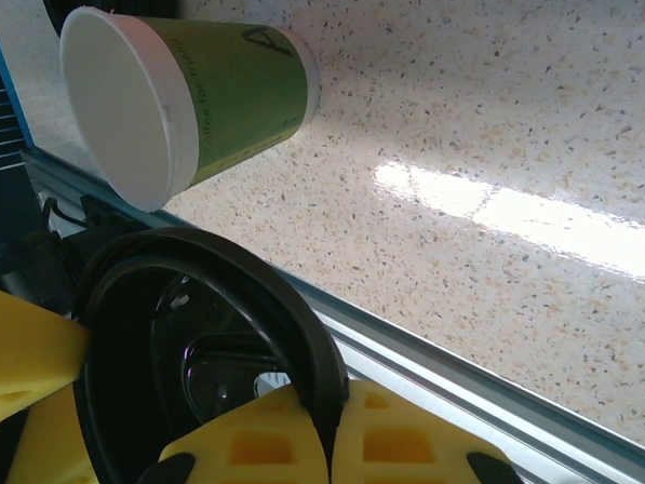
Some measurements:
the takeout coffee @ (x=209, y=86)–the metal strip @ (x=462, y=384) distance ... 22.2 cm
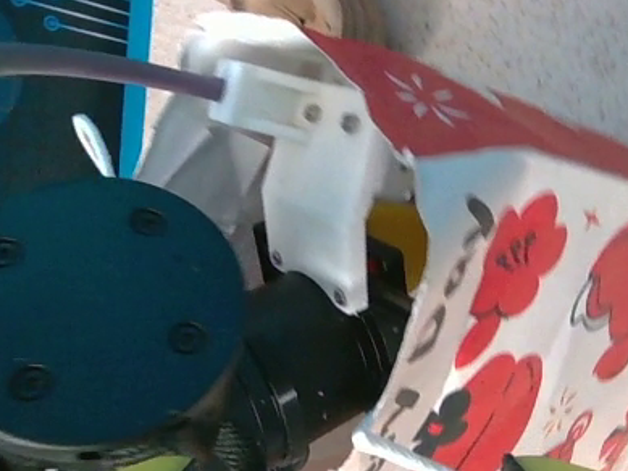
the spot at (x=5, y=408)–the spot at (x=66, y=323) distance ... 1.7 cm
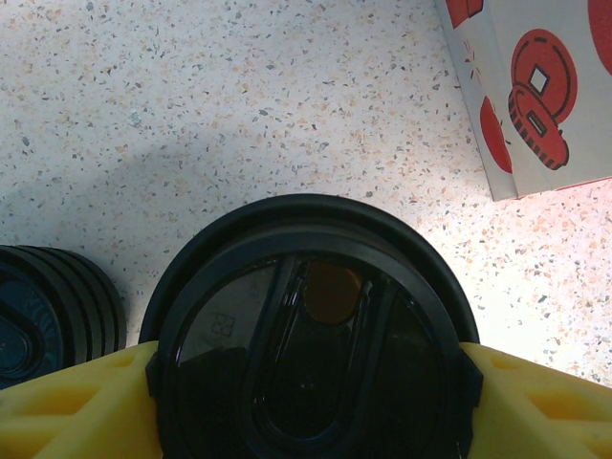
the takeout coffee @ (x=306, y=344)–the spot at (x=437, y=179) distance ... 14.9 cm
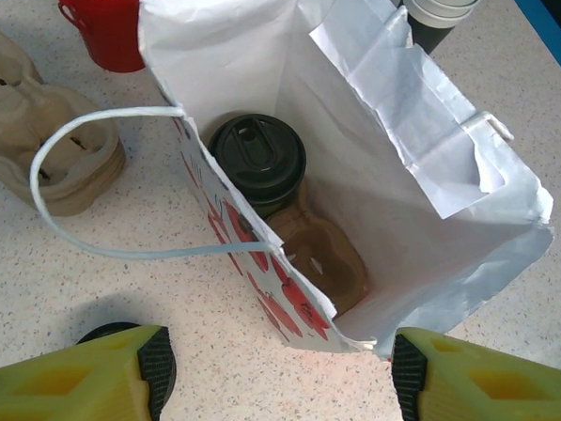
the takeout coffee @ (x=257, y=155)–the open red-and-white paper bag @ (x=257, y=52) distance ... 8.2 cm
